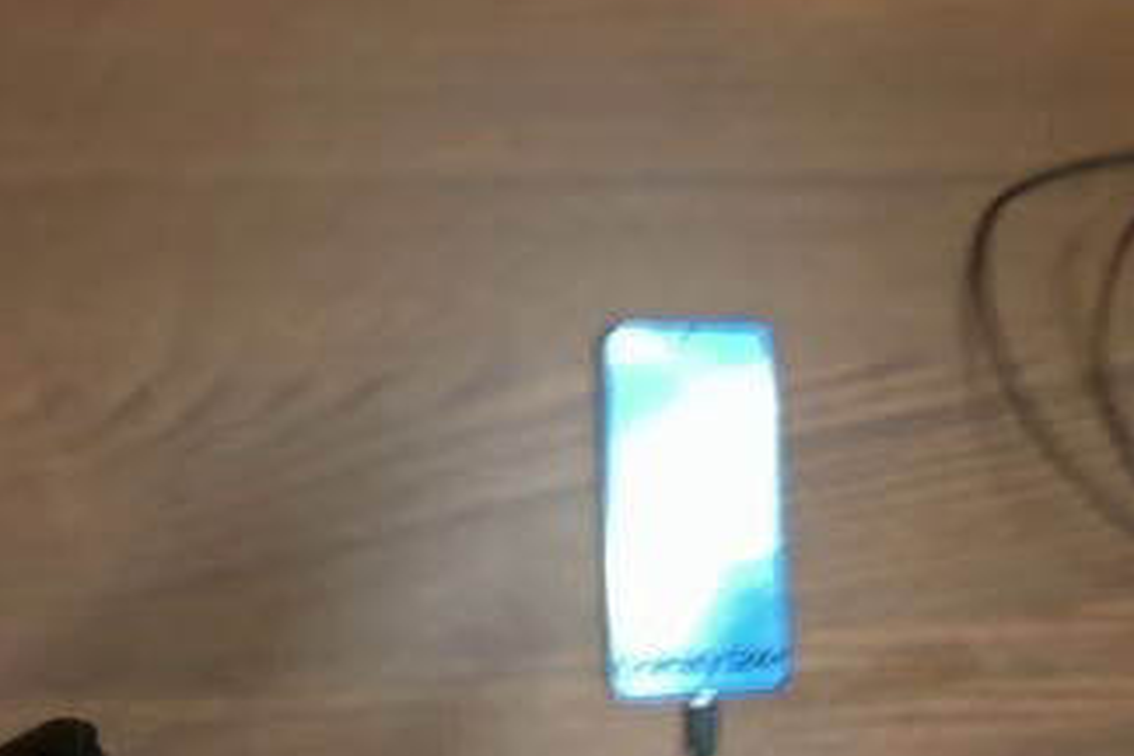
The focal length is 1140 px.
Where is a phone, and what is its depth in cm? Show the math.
Position in the image: (687, 372)
Opposite edges: (685, 321), (700, 699)
Size in the image = √((700 - 685)² + (699 - 321)²) = 378 px
True size ≈ 16.1 cm
Depth = focal length × true size / size in the image = 1140 × 16.1 / 378 = 48.6 cm
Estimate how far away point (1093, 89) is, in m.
0.587
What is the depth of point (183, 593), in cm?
44.4
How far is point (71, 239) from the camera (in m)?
0.465
